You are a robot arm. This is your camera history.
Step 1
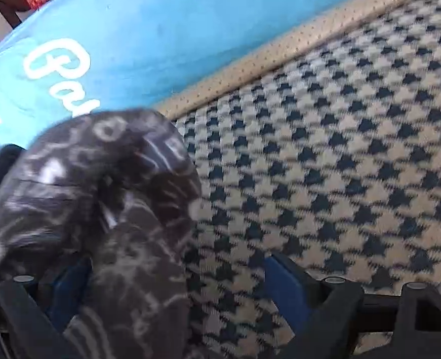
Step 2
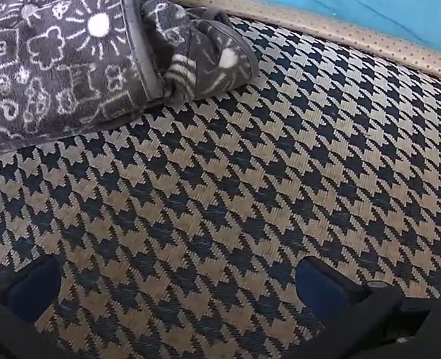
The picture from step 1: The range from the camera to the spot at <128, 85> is 406 mm.
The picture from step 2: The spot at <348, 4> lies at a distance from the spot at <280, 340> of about 321 mm.
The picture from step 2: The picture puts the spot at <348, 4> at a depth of 342 mm.
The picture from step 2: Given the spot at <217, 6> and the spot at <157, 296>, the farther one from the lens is the spot at <217, 6>.
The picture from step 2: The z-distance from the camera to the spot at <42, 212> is 225 mm.
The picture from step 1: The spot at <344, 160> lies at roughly 251 mm from the camera.
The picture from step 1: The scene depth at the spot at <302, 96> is 310 mm.
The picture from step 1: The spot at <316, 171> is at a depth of 258 mm.
